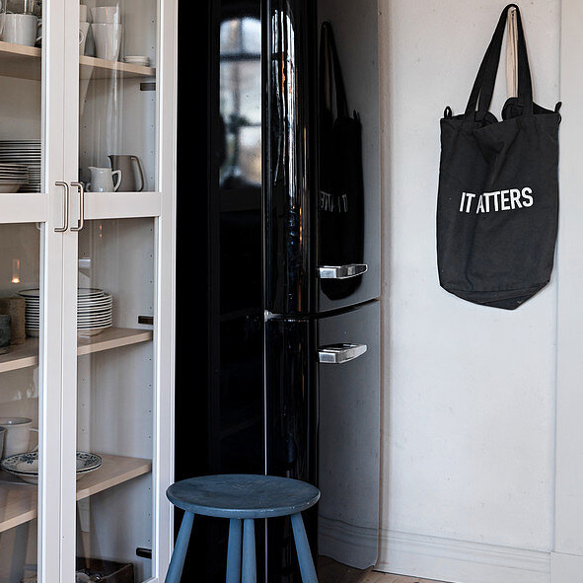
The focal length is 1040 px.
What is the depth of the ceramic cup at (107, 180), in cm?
234.6
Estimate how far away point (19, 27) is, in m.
2.100
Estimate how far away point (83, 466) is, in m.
2.115
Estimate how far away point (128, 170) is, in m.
2.424
